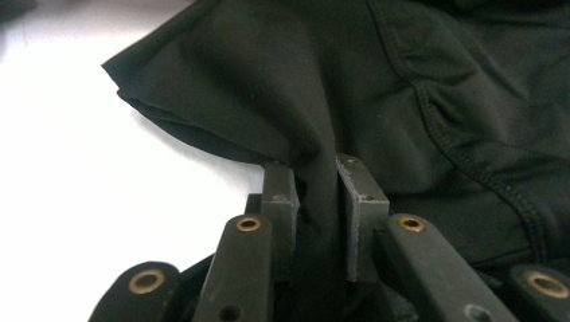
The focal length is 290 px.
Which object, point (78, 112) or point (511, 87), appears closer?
point (511, 87)

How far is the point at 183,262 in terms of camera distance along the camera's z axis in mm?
111

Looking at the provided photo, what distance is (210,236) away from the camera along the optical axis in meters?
0.11

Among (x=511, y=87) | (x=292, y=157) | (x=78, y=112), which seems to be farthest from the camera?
(x=78, y=112)

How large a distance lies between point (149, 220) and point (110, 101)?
0.06m

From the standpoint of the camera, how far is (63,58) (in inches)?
5.80

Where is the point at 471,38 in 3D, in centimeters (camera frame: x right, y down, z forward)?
(7.9, -5.2, 12.2)

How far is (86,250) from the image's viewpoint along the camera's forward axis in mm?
113

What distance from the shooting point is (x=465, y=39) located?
0.12 meters

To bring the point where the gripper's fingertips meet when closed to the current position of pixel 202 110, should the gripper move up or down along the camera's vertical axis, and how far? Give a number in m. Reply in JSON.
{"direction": "up", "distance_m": 0.026}

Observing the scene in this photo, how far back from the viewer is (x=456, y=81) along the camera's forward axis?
111 millimetres

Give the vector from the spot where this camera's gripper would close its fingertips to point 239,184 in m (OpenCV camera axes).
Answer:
(-0.026, 0.001, 0.002)

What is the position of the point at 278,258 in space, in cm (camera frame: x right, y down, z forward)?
(-0.1, 2.5, 7.5)

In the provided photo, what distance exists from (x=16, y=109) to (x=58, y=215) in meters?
0.06

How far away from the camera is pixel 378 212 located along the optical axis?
7.5 cm

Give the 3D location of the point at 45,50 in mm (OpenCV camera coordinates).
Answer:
(-123, -58, 149)

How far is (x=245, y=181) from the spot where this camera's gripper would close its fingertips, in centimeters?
2.4

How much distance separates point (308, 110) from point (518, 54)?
0.330 feet

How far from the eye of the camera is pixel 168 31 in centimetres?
10.6

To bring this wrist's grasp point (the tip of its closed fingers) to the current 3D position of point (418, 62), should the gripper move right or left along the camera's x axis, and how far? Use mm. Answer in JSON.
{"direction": "right", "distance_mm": 44}

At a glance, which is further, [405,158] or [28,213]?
[28,213]

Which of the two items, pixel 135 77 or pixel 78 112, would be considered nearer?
pixel 135 77

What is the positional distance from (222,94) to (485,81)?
0.328ft

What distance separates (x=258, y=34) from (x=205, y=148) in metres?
0.05

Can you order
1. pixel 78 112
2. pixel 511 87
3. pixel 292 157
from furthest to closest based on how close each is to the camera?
pixel 78 112, pixel 511 87, pixel 292 157

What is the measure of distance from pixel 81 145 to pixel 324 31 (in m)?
0.12

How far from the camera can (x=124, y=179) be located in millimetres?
123
